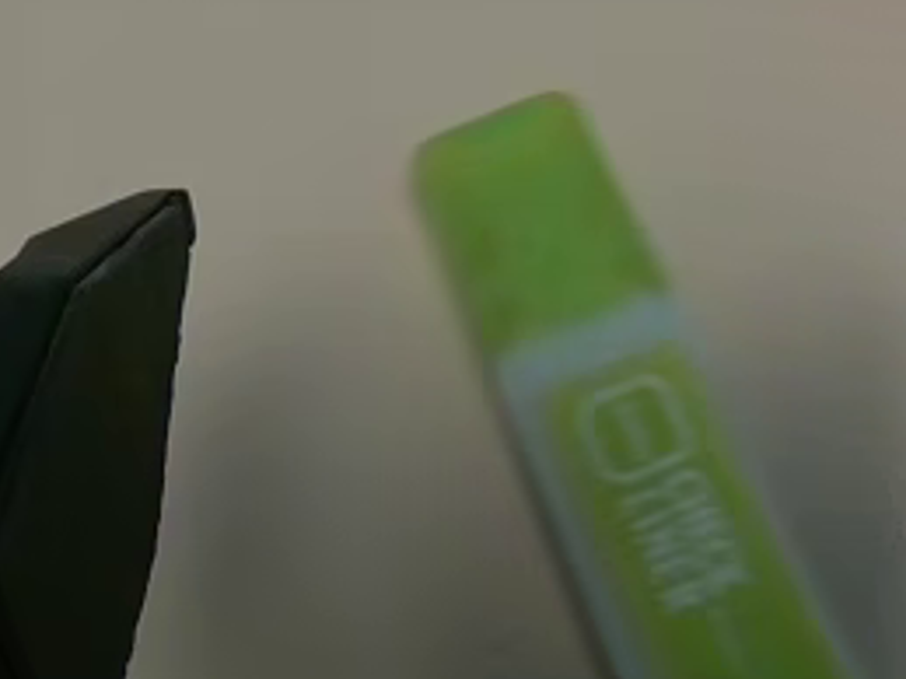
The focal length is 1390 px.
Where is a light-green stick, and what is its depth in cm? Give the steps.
Pixel: (645, 453)
Edges: (529, 492), (712, 406)
Size in pixels = sqrt((712 - 529)**2 + (492 - 406)**2) = 202 px
Actual size ~ 2.4 cm
Distance from the camera = focal length * actual size / size in pixels = 1390 * 2.4 / 202 = 16.5 cm
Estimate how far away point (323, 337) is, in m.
0.180
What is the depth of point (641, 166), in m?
0.187
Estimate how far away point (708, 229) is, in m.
0.182
